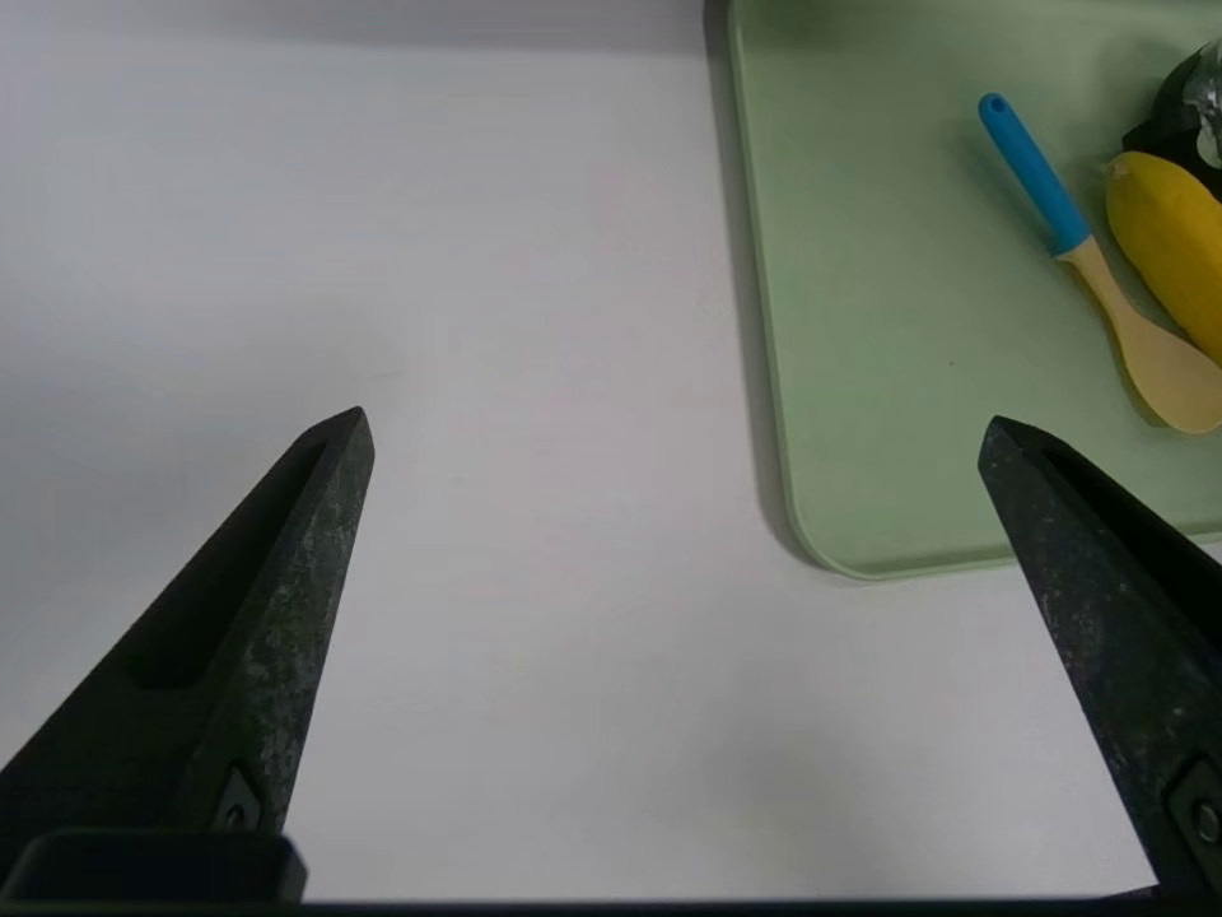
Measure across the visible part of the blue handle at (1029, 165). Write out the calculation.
Physical span ≈ 7.5 cm
Edge pixels: (990, 94), (1075, 246)
Apparent span = sqrt((1075 - 990)^2 + (246 - 94)^2) = 174 px
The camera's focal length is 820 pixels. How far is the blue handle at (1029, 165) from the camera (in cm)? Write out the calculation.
Depth = focal length * physical span / apparent span = 820 * 7.5 / 174 = 35.3 cm
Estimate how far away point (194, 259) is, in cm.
28.8
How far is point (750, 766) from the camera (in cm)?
30.9
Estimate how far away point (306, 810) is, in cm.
27.3
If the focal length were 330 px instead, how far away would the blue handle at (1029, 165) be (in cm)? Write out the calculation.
Depth = focal length * physical span / apparent span = 330 * 7.5 / 174 = 14.2 cm
